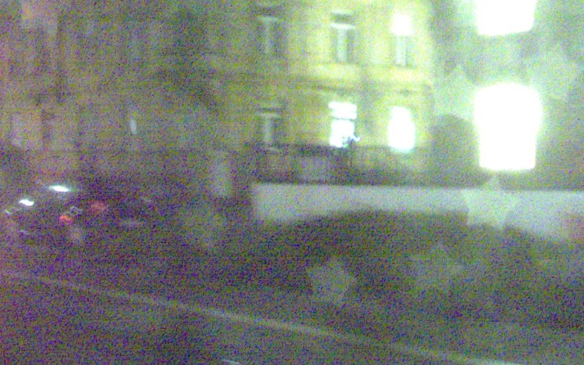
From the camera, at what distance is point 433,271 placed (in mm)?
9035

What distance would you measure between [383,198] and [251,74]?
46.5 ft

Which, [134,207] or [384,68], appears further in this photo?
[384,68]

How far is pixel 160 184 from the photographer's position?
26125 millimetres

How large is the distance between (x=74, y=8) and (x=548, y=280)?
27339 millimetres

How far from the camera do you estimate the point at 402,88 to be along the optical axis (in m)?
30.6

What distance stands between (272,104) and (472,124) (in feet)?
33.8

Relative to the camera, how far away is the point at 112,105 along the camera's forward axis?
29.4 metres

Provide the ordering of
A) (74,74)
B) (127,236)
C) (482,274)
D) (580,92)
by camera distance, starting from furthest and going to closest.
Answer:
1. (74,74)
2. (580,92)
3. (127,236)
4. (482,274)

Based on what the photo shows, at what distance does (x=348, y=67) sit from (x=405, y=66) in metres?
4.70

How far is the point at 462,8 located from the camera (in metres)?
20.1

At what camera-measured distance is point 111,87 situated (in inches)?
1150

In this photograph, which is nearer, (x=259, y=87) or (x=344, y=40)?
(x=259, y=87)

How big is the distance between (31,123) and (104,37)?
6821 millimetres

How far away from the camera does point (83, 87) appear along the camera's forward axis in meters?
30.9

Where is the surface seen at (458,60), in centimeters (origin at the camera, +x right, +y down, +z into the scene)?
(467, -334, 2015)

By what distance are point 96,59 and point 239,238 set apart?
2143cm

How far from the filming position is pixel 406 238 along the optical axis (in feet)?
31.6

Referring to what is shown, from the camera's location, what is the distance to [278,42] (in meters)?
28.9

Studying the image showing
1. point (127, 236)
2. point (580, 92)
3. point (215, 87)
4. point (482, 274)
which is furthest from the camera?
point (215, 87)

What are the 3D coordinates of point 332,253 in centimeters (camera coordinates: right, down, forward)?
(55, 96, 1011)

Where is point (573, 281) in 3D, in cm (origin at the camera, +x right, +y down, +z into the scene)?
(336, 114, 879)

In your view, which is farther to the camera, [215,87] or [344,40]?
[344,40]
